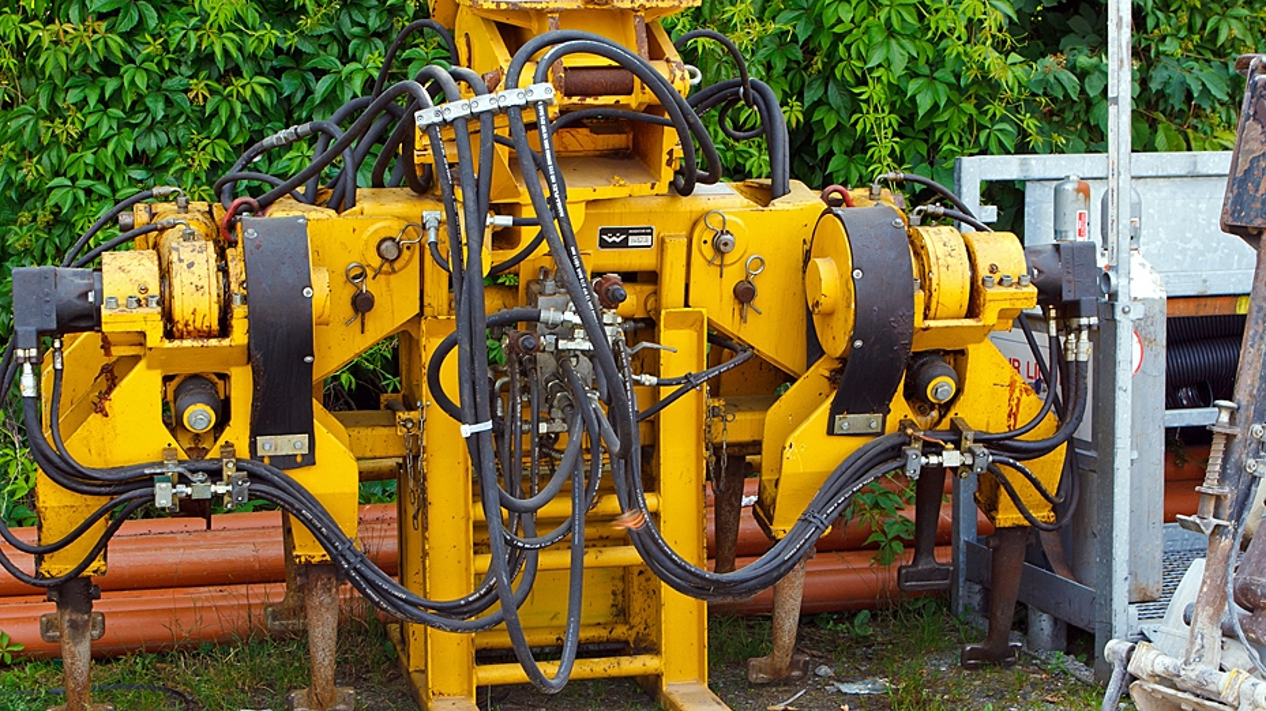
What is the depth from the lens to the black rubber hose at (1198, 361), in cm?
620.7
